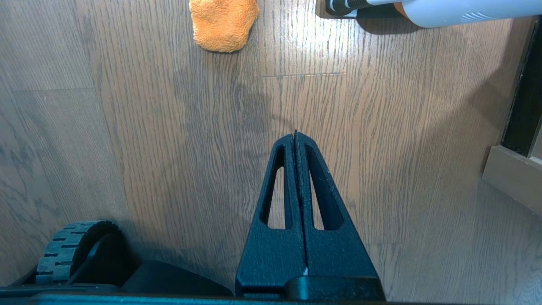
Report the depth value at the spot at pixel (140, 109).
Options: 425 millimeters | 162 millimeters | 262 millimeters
425 millimeters
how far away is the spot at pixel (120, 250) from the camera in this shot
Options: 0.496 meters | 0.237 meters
0.496 meters
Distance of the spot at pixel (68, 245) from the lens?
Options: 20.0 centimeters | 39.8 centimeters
39.8 centimeters
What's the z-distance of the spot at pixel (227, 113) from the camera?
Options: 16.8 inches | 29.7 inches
16.8 inches
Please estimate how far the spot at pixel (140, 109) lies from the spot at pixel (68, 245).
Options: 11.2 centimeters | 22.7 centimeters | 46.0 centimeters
22.7 centimeters
